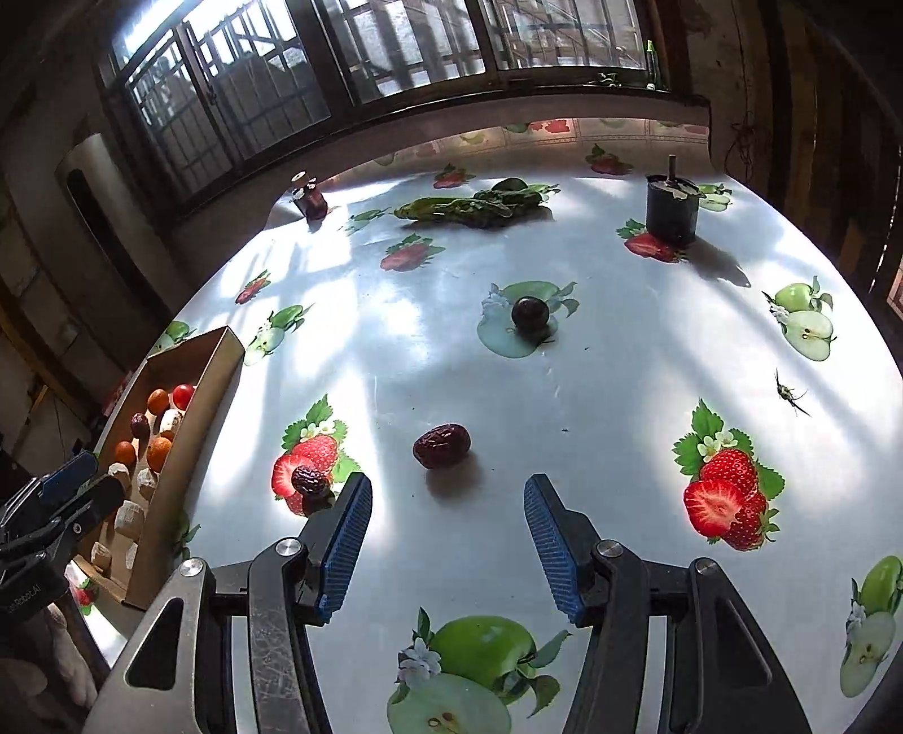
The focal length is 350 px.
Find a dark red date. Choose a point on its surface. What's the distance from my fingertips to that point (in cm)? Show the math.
Where the fingertips would meet: pixel (449, 485), depth ≈ 12.9 cm
Dark red date: pixel (440, 447), depth ≈ 18.5 cm
Ahead = object depth − fingertip depth = 18.5 − 12.9 = 5.6 cm
Right of the fingertips ≈ -0.4 cm
Down from the fingertips ≈ -0.6 cm
Distance = √(ahead² + right² + down²) = √(5.6² + (-0.4)² + (-0.6)²) = 5.6 cm
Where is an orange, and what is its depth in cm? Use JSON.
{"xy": [158, 449], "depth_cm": 23.8}
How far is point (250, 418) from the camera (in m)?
0.27
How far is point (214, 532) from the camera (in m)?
0.20
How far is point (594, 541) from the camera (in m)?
0.08
